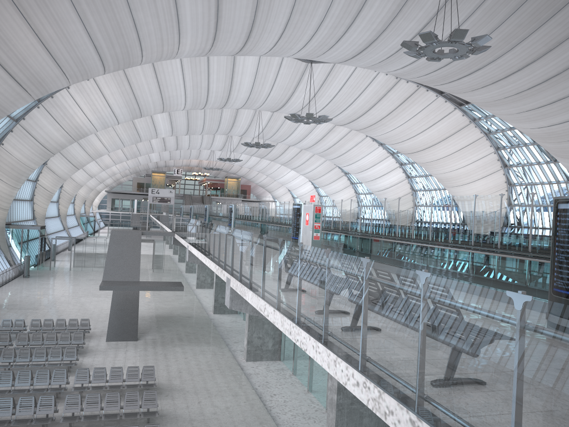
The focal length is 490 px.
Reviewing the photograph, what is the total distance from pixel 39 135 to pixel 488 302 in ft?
140

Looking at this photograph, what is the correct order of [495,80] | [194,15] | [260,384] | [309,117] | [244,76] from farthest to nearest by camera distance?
[244,76]
[309,117]
[495,80]
[194,15]
[260,384]

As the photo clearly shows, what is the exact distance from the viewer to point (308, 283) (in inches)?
239

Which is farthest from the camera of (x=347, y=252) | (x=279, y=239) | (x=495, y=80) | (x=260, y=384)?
(x=495, y=80)

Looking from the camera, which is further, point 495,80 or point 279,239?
point 495,80

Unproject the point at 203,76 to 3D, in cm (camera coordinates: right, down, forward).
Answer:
(-680, -1144, 4115)

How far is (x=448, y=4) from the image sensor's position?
1040 inches

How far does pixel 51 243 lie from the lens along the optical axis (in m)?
46.3

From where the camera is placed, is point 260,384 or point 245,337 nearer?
point 260,384

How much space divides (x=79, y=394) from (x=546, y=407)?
1451 centimetres

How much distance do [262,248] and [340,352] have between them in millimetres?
3579

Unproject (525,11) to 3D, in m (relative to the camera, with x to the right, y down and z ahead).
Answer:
(13.14, -10.99, 26.81)

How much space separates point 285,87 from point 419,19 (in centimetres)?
1834

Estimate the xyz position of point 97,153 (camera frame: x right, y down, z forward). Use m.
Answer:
(-22.80, -7.35, 60.09)

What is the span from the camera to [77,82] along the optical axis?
2816 centimetres

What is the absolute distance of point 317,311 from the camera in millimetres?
5725

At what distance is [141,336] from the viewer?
24.4 m

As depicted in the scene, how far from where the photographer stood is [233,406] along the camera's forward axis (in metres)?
16.2

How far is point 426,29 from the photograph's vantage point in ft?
92.8

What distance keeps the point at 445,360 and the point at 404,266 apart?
985 centimetres

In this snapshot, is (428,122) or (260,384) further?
(428,122)

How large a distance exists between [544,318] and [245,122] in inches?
2411

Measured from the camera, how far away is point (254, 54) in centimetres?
3213
